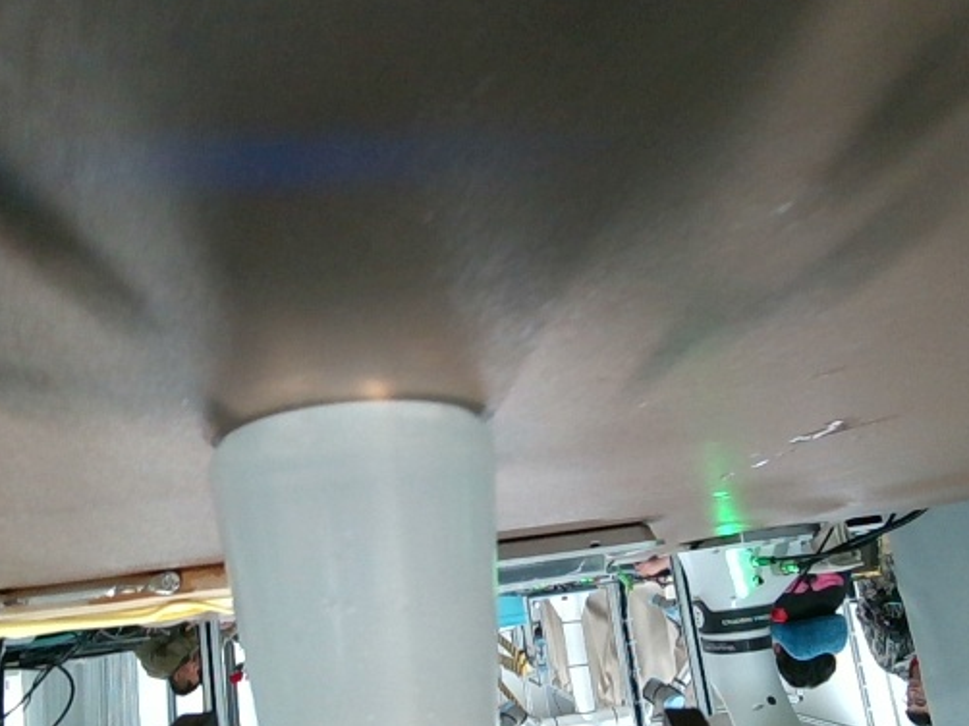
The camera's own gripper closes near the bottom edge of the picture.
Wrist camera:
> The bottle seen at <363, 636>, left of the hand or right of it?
The bottle seen at <363, 636>? left.
